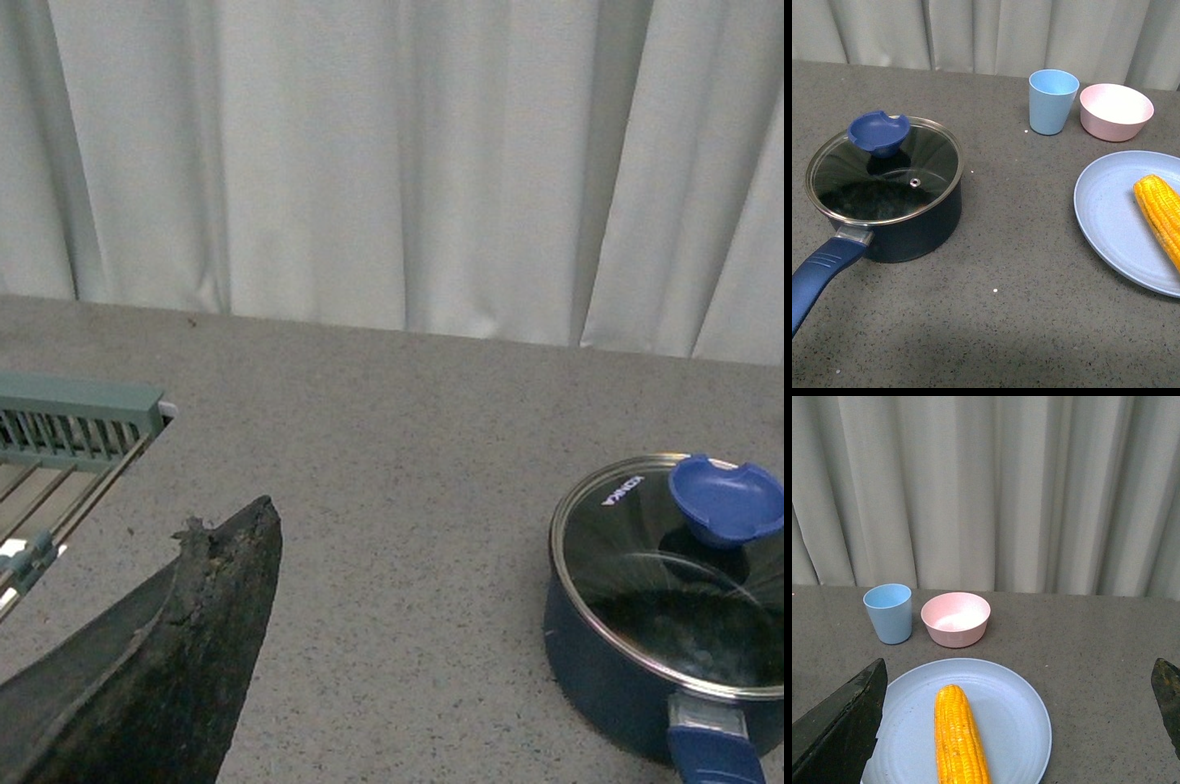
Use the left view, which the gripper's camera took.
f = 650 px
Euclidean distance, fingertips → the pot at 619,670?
About 24.7 cm

